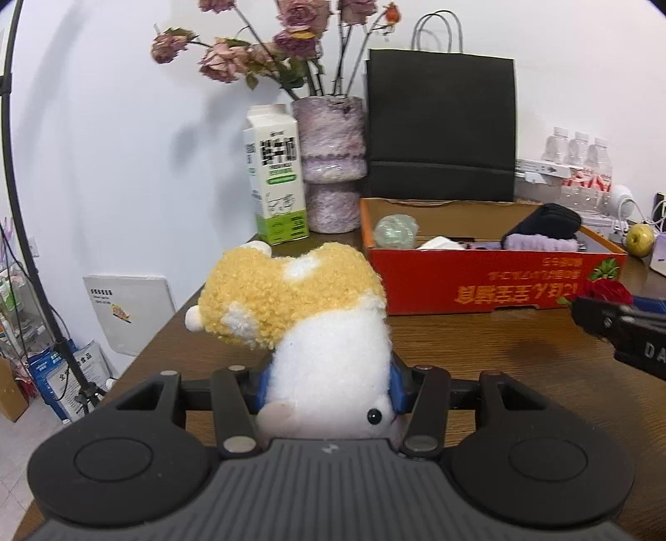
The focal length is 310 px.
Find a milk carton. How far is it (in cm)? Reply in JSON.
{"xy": [271, 134], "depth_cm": 44.2}
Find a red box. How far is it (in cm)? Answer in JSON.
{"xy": [421, 280], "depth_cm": 28.0}
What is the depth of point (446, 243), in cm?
38.7
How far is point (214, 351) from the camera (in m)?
0.269
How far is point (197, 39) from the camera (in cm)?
49.8
